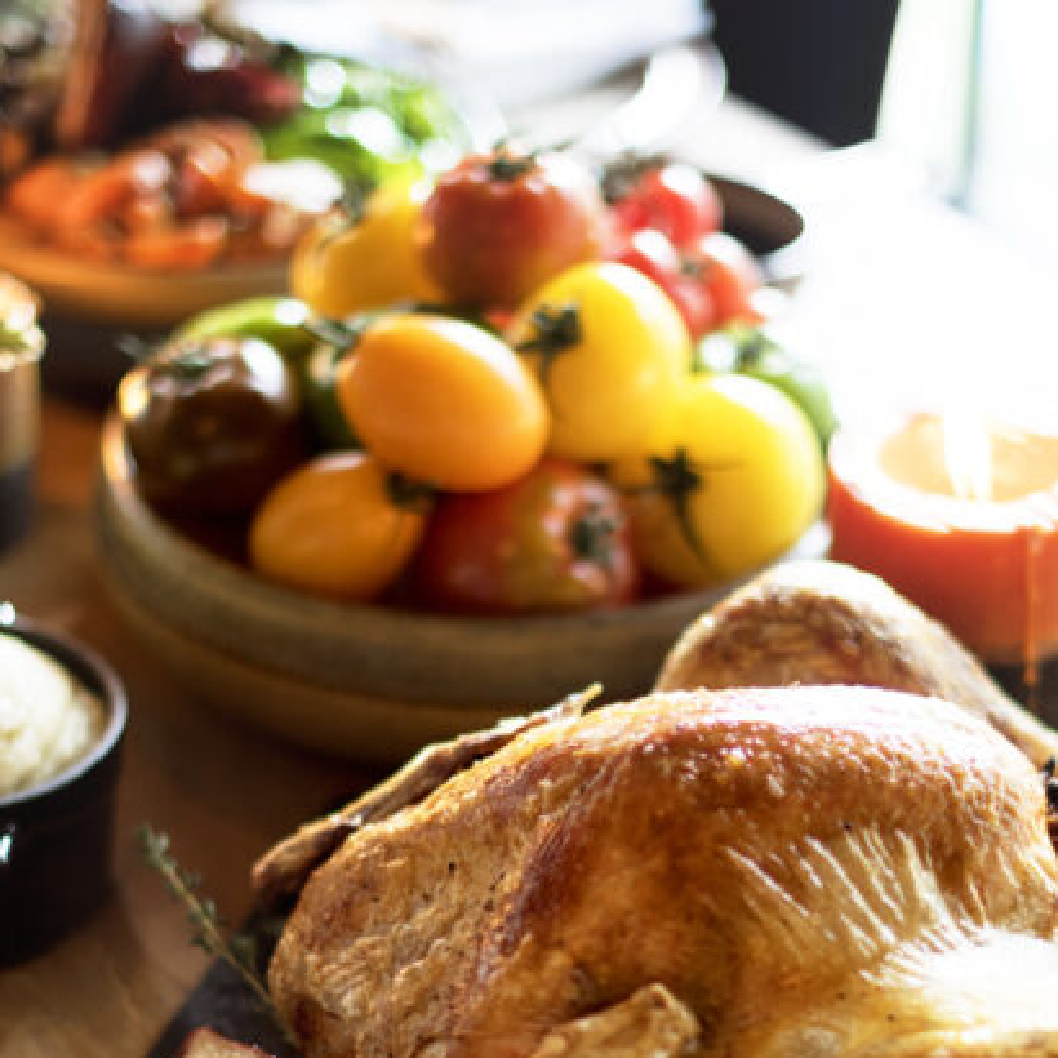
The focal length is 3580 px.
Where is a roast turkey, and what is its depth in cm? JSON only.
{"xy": [757, 1005], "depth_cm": 100.3}
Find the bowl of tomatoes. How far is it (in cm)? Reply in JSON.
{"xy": [455, 463], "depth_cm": 124.6}
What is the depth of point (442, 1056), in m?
1.017
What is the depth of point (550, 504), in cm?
125.8
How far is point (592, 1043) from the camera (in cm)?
98.4
